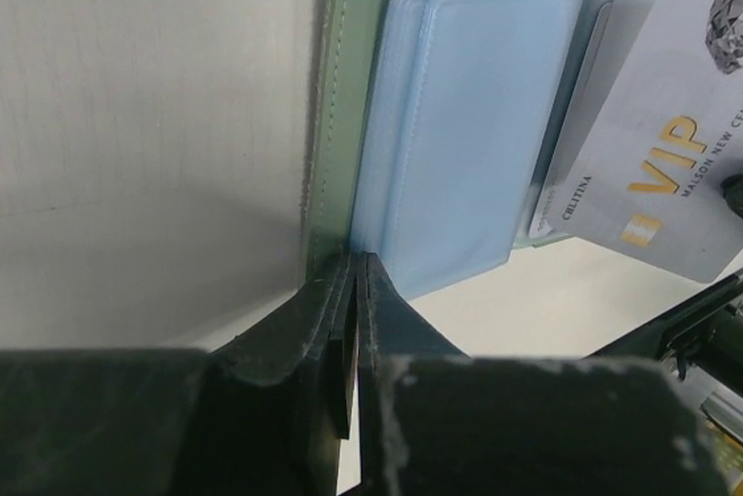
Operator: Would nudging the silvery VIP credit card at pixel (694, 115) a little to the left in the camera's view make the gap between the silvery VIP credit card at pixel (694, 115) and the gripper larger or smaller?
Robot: Smaller.
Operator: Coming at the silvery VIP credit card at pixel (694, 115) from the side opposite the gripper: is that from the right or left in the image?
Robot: Right.
